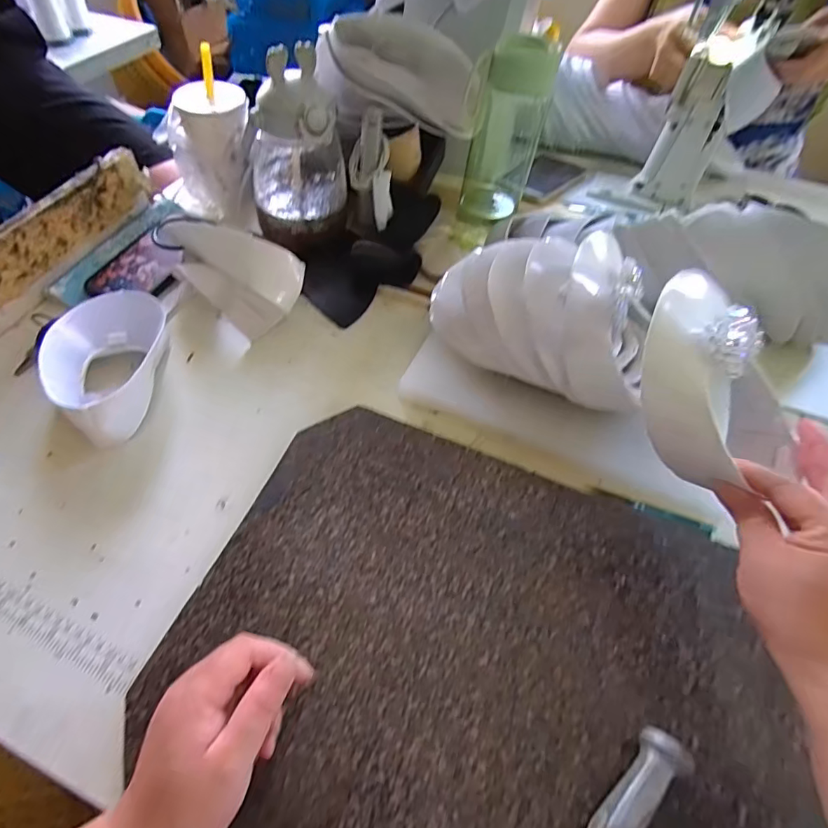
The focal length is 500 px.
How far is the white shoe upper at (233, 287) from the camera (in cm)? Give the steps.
Endpoints: (169, 221), (283, 318)
Physical size ≈ 16.8 cm
Size in the image = sqrt((283 - 169)^2 + (318 - 221)^2) = 150 px
Distance = focal length * physical size / size in the image = 500 * 16.8 / 150 = 56.0 cm
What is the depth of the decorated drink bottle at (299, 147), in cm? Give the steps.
Endpoints: (281, 45), (304, 251)
Physical size ≈ 24.3 cm
Size in the image = sqrt((304 - 281)^2 + (251 - 45)^2) = 207 px
Distance = focal length * physical size / size in the image = 500 * 24.3 / 207 = 58.7 cm
